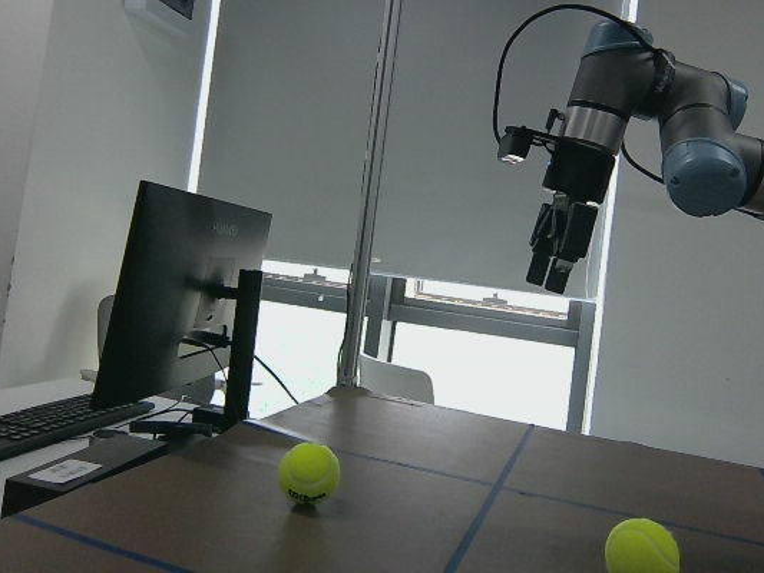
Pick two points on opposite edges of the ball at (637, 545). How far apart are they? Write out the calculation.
Physical size ≈ 6.6 cm
Opposite edges: (605, 545), (677, 545)
Size in pixels = 677 - 605 = 72 px
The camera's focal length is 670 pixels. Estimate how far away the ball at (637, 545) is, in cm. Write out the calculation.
Distance from the camera = focal length · physical size / size in pixels = 670 · 6.6 / 72 = 61.4 cm
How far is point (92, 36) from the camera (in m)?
2.229
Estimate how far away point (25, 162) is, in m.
2.021
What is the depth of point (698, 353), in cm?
226.4
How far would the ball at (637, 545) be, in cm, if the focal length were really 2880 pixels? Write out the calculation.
Distance from the camera = focal length · physical size / size in pixels = 2880 · 6.6 / 72 = 264.0 cm
